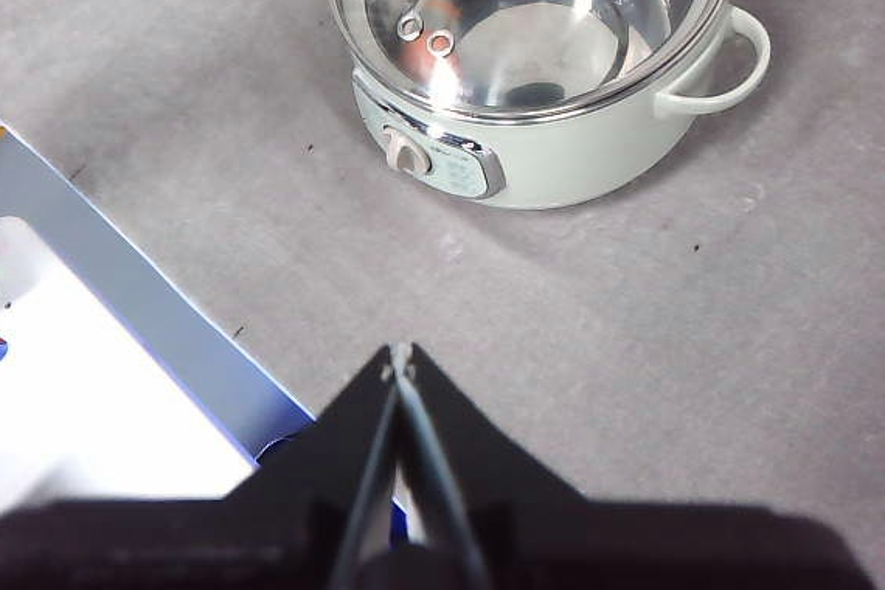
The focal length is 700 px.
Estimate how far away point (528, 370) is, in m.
0.47
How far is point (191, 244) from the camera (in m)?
0.56
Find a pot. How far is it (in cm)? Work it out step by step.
Position in the image: (551, 176)
Edge pixels: (342, 34), (767, 34)
Size in pixels = 767 - 342 = 425 px
Real size ≈ 24.6 cm
Depth = focal length × real size / size in pixels = 700 × 24.6 / 425 = 40.5 cm
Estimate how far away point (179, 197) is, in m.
0.57
